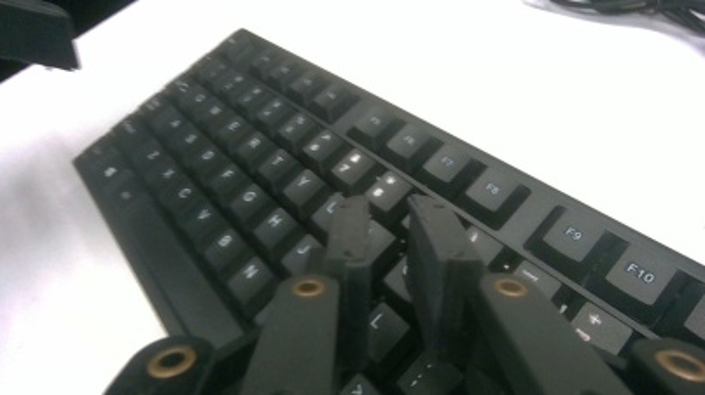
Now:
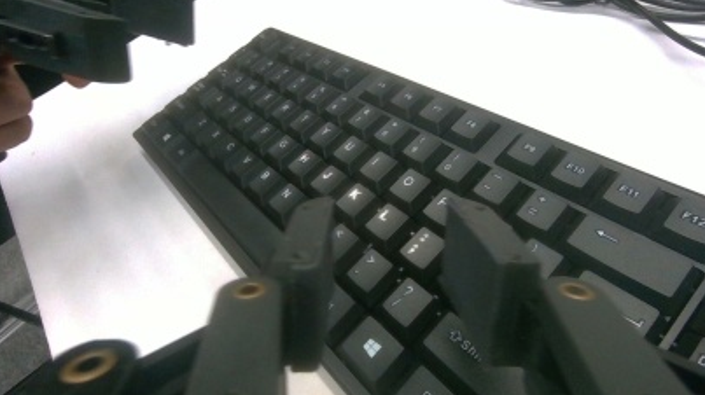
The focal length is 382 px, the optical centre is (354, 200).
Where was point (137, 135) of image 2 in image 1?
[77, 164]
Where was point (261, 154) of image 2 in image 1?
[222, 208]
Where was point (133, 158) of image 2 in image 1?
[76, 189]
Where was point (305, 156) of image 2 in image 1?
[276, 217]
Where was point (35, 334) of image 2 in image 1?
hidden
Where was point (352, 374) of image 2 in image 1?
out of view
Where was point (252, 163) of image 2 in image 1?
[210, 220]
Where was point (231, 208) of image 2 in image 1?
[181, 285]
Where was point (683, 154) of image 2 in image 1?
out of view
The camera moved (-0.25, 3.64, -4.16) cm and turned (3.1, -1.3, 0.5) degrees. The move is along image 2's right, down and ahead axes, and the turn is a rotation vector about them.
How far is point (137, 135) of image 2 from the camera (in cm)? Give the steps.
In image 1: (77, 164)
Lens distortion: small
Corrected for the turn = (77, 164) rotated by (-3.1, 1.3, -0.5) degrees = (91, 188)
Parallax in y = 188 - 135 = 53 px
Pixels from centre = 188 - 200 = -12 px
Depth = (focal length * move down - pixels from centre * move ahead) / parallax = (382 * 3.64 - (-12) * (-4.16)) / 53 = (1390.48 - 49.92) / 53 = 1340.56 / 53 = 25.3 cm
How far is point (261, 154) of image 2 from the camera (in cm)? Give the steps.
In image 1: (222, 208)
Lens distortion: small
Corrected for the turn = (222, 208) rotated by (-3.1, 1.3, -0.5) degrees = (231, 230)
Parallax in y = 230 - 154 = 76 px
Pixels from centre = 230 - 200 = 30 px
Depth = (focal length * move down - pixels from centre * move ahead) / parallax = (382 * 3.64 - 30 * (-4.16)) / 76 = (1390.48 - (-124.8)) / 76 = 1515.28 / 76 = 19.9 cm
